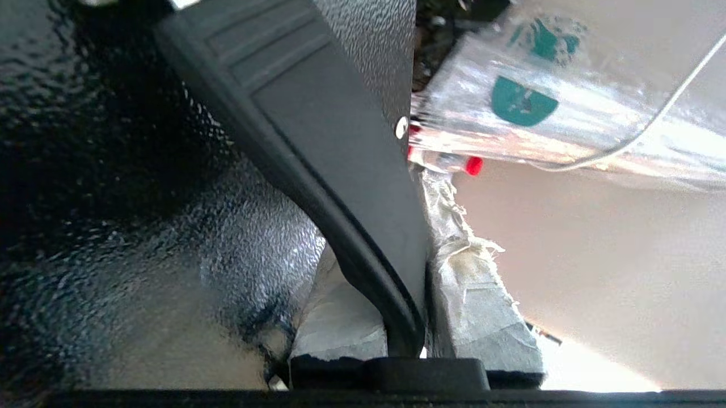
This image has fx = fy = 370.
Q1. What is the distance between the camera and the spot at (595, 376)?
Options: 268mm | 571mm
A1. 571mm

